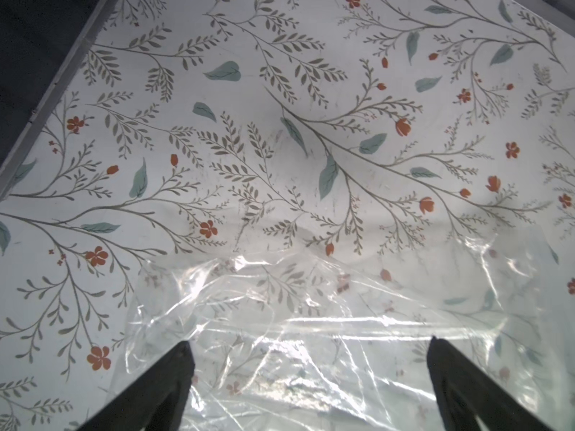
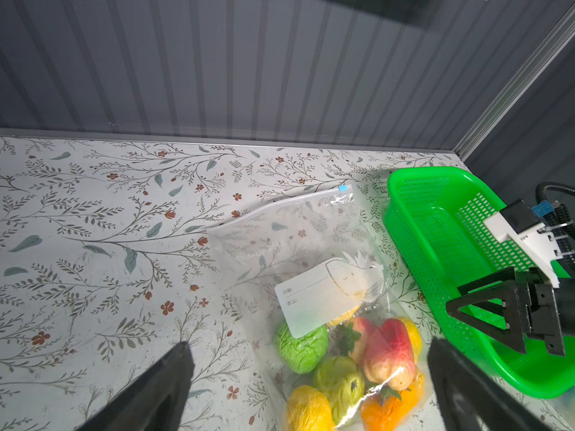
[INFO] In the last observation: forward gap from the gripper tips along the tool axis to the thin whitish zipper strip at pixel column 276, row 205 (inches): 14.8
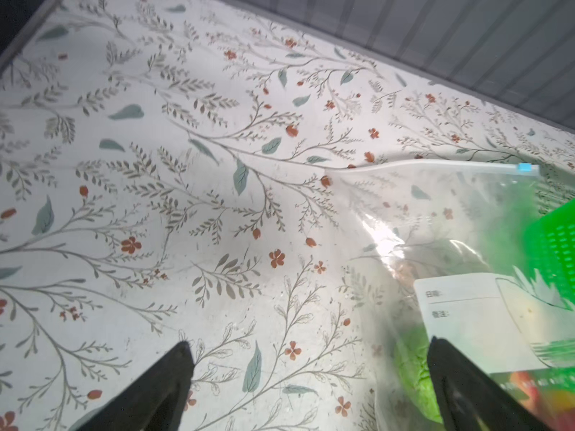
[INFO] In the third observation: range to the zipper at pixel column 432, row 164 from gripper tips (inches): 12.9
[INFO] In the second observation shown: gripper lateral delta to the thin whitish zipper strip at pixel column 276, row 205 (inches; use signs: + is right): -2.5
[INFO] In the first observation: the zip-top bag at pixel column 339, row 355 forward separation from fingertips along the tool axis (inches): 3.1
